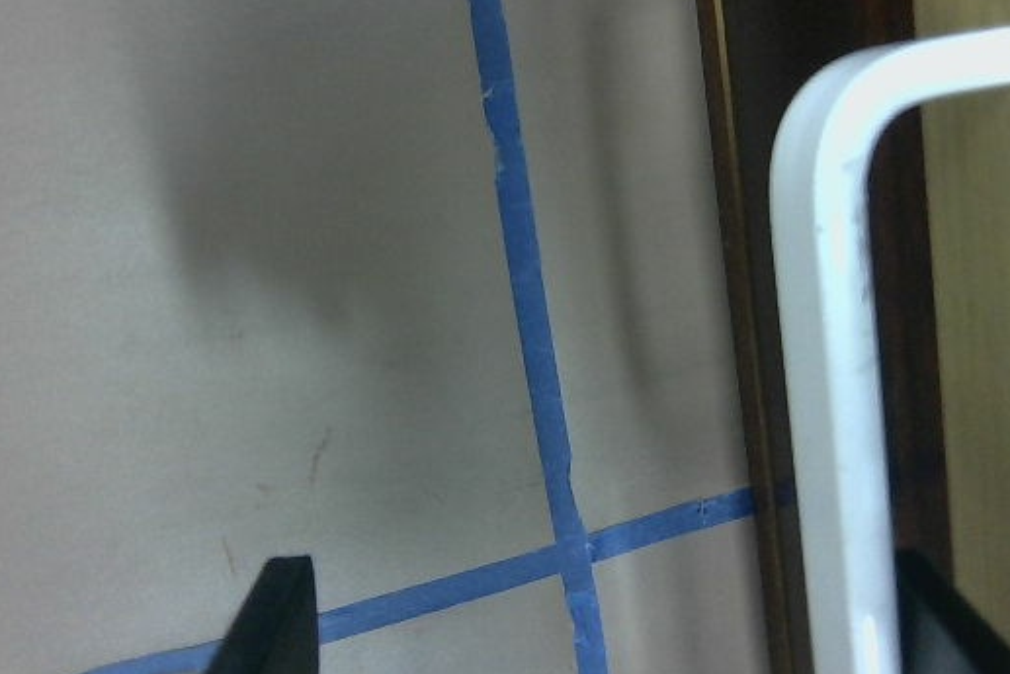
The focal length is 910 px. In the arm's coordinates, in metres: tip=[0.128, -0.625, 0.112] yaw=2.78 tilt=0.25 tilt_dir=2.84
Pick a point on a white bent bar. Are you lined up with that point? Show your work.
White bent bar: at (833, 126)
Going straight down, the gripper lands at: (463, 403)
Error right in the image ≈ 0.032 m
Error up in the image ≈ 0.077 m
Image right, in the arm's axes = (cos(yaw), sin(yaw)) = (cos(2.78), sin(2.78)) = (-0.935, 0.354)
Image up, in the arm's axes = (-sin(yaw), cos(yaw)) = (-0.354, -0.935)
Move = error right × image right + error up × image up = 0.032 × (-0.935, 0.354) + 0.077 × (-0.354, -0.935) = (-0.057, -0.061) m
New position = tip + move = (0.128, -0.625) + (-0.057, -0.061) = (0.071, -0.686) m
Distance to move = √((-0.057)² + (-0.061)²) = 0.083 m
Lined up (within 0.02 m)? 0.083 ≥ 0.02, so no
